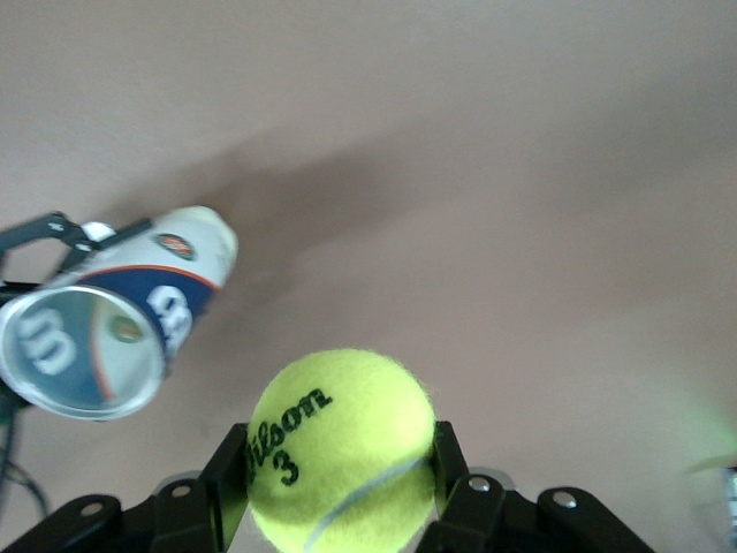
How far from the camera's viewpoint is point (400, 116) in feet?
1.255

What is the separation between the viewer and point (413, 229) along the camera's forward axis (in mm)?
425

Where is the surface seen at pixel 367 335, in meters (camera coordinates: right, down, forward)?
(-0.004, 0.061, 0.475)

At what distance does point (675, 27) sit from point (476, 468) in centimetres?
49.3

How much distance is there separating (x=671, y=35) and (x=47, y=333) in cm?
48.6

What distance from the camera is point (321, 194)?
412 millimetres

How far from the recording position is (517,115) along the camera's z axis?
0.379 metres

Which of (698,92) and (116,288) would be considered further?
(698,92)

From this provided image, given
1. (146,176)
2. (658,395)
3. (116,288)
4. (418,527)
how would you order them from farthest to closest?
(658,395), (146,176), (116,288), (418,527)

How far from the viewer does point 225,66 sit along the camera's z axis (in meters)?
0.369

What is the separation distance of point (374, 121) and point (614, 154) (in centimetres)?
21.3

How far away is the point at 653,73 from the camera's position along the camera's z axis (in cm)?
36.2

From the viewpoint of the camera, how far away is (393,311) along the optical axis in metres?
0.462

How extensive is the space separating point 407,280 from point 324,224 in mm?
99

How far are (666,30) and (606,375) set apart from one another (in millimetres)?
335

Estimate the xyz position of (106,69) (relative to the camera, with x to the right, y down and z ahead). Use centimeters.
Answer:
(-22.1, -17.4, 36.9)

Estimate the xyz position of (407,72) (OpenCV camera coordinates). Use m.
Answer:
(0.030, -0.171, 0.367)

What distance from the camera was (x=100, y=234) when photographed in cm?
30.7

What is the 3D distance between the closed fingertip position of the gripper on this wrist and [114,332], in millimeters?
183

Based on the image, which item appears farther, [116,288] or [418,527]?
[116,288]

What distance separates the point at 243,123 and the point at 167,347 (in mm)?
219

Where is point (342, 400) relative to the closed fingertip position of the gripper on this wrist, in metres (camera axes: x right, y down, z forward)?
(0.003, -0.024, -0.035)

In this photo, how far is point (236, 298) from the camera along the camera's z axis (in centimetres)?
45.5

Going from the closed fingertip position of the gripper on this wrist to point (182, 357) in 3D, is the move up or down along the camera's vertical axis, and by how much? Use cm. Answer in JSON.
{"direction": "down", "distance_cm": 2.7}

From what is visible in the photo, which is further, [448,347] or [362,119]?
[448,347]

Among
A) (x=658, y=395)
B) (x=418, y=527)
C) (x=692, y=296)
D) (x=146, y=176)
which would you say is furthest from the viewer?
(x=658, y=395)

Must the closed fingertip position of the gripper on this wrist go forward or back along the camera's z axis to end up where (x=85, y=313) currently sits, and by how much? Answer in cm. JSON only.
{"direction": "forward", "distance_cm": 9.8}
